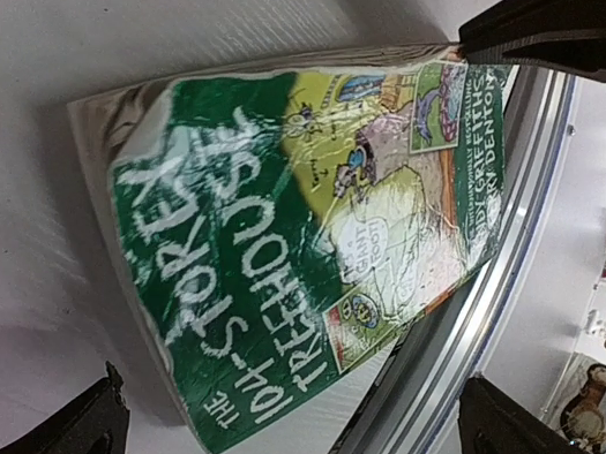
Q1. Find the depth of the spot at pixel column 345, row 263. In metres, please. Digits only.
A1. 0.131

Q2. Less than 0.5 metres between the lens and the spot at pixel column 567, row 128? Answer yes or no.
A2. Yes.

